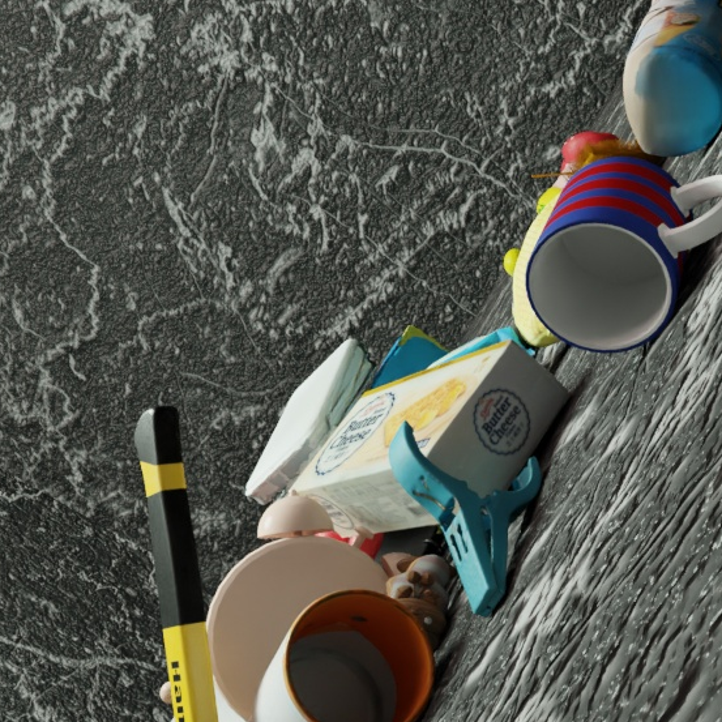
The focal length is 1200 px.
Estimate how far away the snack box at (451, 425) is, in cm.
80.8
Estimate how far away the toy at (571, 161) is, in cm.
107.1
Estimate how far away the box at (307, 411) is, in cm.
100.5
